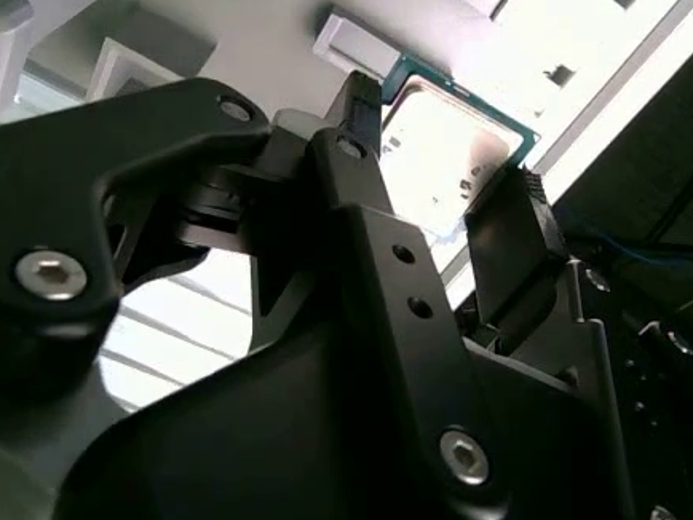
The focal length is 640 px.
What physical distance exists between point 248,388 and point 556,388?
0.159 ft

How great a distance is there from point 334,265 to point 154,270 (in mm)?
32

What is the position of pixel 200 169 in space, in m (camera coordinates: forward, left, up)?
(0.102, 0.023, 0.014)

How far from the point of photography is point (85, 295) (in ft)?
0.22

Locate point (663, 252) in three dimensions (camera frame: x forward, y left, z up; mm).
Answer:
(1220, -632, 15)

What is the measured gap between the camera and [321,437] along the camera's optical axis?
7.0 centimetres

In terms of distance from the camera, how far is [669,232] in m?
1.25

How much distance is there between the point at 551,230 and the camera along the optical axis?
0.14m

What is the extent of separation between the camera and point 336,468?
0.07m

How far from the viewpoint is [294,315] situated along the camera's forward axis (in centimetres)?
9.9

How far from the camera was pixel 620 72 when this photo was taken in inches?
10.51

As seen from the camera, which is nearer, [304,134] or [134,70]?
[304,134]

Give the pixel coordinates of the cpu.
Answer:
(446, 149)

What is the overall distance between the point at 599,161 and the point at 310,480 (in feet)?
4.06

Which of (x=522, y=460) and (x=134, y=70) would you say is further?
(x=134, y=70)

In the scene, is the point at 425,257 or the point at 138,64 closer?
the point at 425,257

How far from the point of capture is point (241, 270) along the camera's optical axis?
348 millimetres
